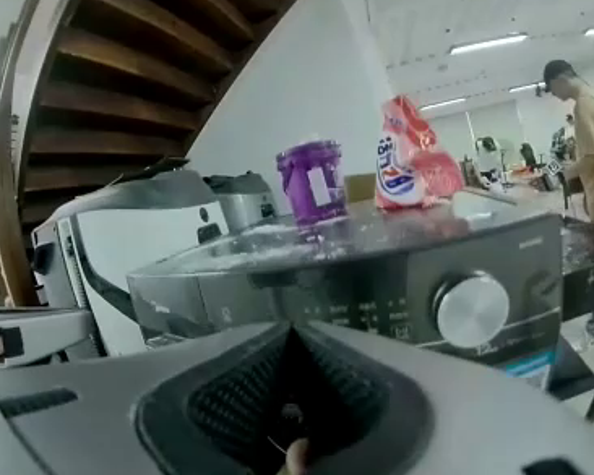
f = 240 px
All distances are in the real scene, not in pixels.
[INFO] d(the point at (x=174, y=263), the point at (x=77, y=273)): 19.1 inches.
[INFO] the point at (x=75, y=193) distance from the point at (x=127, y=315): 57.5 inches.
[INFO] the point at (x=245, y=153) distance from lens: 65.8 inches.
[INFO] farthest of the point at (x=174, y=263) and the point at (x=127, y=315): The point at (x=127, y=315).
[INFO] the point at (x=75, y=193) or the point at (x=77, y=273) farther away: The point at (x=75, y=193).
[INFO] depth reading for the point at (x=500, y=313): 6.5 inches.
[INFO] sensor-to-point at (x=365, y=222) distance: 13.5 inches.
